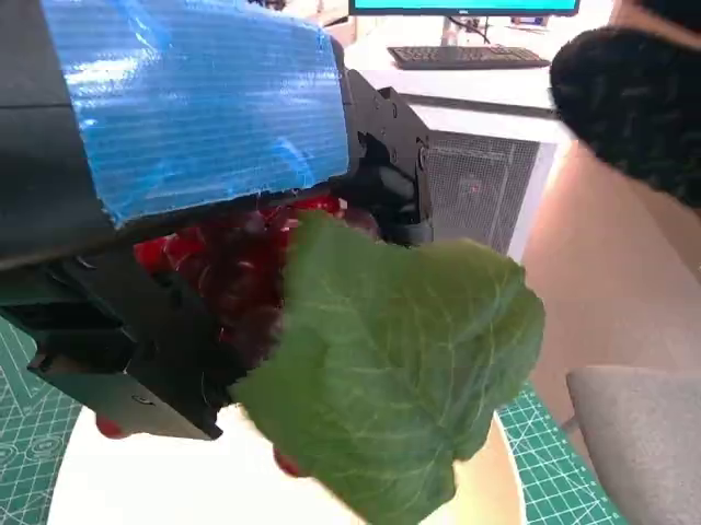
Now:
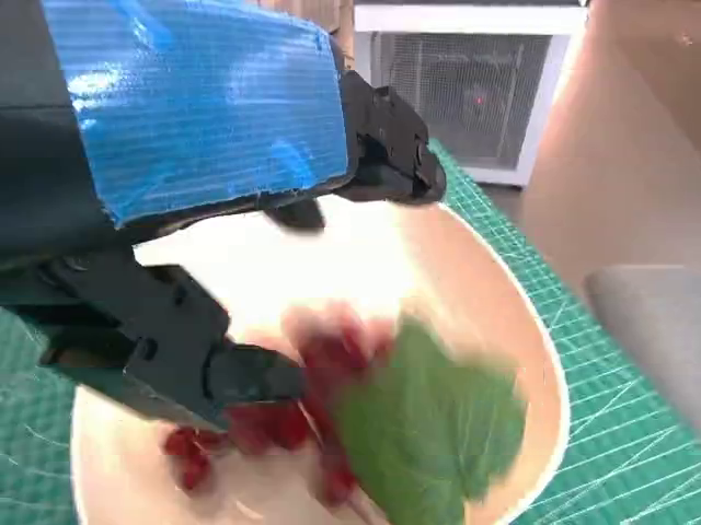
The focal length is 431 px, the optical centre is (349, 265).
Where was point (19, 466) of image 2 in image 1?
out of view
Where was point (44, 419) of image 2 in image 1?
[19, 487]
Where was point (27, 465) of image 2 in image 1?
out of view
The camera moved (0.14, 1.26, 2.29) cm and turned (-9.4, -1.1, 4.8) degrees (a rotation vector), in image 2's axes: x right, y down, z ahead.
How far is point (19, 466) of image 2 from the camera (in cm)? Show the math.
Match in image 1: out of view, so can't triangulate
Estimated depth ~ 23.7 cm
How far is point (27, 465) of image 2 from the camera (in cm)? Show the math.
Match in image 1: out of view, so can't triangulate
Estimated depth ~ 23.7 cm
